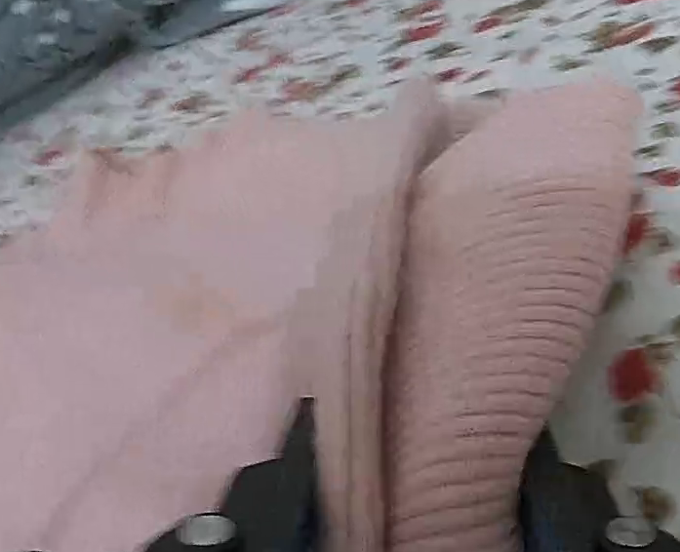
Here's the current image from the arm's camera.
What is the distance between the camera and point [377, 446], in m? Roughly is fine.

0.09 meters.

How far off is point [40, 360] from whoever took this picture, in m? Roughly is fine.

0.19 meters.

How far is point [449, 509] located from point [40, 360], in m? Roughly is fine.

0.16 meters.

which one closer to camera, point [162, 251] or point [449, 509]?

Point [449, 509].

